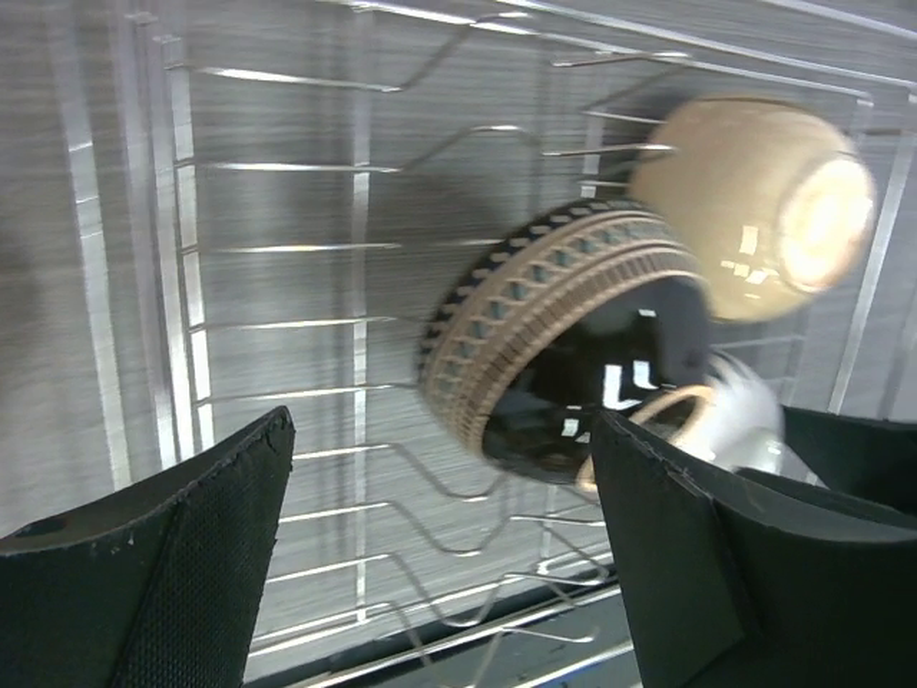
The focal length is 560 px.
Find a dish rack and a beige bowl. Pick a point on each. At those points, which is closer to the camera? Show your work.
Dish rack: pixel (578, 132), depth ≈ 28.0 cm
Beige bowl: pixel (765, 189), depth ≈ 22.4 cm
Depths: 22.4 < 28.0
Closer: beige bowl
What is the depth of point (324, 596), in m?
0.302
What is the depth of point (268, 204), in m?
0.230
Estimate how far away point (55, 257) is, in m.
0.204
